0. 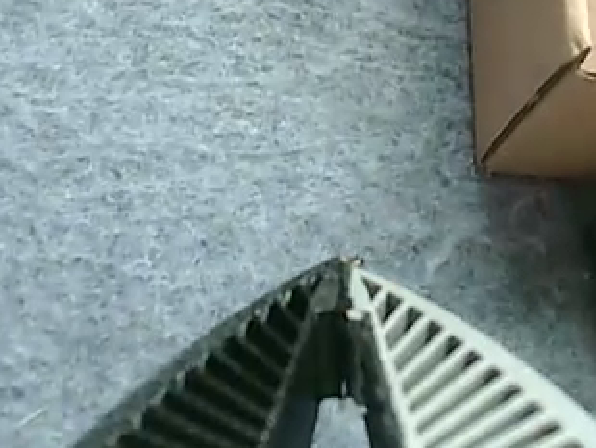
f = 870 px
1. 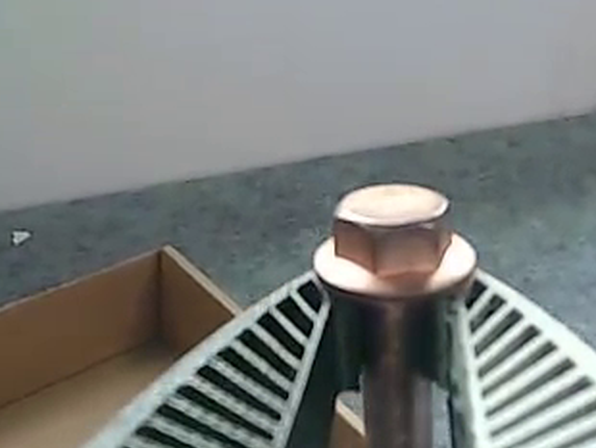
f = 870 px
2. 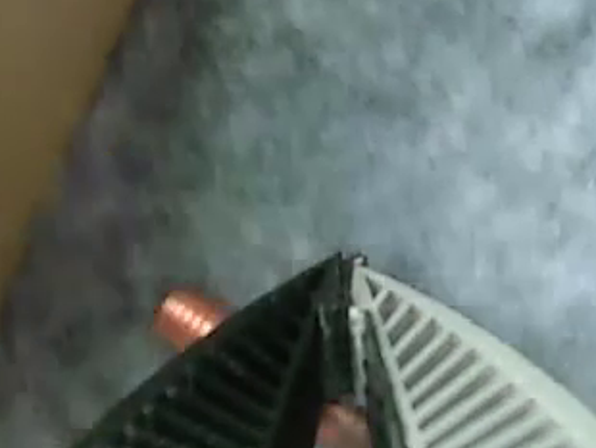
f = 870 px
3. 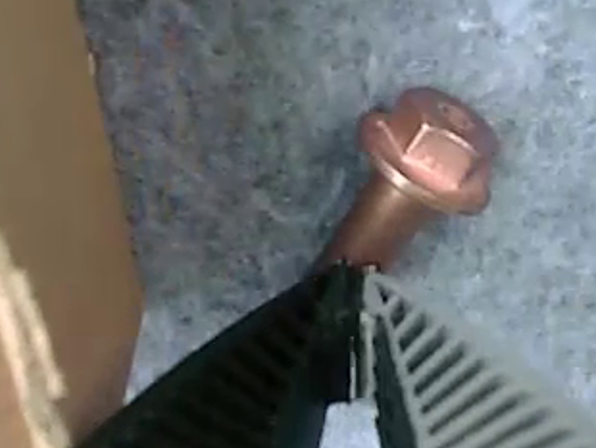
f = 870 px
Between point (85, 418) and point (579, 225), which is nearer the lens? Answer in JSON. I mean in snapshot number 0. {"estimate": "point (85, 418)"}
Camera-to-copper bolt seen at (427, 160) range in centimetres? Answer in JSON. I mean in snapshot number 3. {"estimate_cm": 11.0}
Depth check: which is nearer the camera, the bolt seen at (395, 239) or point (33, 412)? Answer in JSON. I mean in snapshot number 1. {"estimate": "bolt seen at (395, 239)"}
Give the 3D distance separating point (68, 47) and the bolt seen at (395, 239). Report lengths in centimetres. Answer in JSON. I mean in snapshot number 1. {"estimate_cm": 39.7}
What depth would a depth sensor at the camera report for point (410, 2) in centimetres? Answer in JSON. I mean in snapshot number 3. {"estimate_cm": 10.6}
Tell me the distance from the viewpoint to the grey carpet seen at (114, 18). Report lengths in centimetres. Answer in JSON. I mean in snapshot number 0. {"estimate_cm": 19.4}
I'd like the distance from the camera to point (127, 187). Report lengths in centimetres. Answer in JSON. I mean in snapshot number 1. {"estimate_cm": 53.5}
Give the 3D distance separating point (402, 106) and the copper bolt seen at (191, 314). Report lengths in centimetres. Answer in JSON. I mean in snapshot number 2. {"estimate_cm": 4.2}
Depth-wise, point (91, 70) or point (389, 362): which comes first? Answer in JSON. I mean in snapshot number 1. {"estimate": "point (389, 362)"}
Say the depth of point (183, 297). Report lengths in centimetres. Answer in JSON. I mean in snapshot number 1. {"estimate_cm": 39.5}
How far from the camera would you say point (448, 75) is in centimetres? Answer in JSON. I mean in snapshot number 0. {"estimate_cm": 20.0}
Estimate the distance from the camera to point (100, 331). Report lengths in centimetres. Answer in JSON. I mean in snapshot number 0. {"estimate_cm": 17.1}
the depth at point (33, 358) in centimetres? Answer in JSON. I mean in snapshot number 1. {"estimate_cm": 38.4}
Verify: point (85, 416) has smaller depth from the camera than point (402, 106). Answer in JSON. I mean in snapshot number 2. {"estimate": false}
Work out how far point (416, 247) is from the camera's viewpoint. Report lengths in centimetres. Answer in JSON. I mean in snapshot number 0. {"estimate_cm": 18.4}
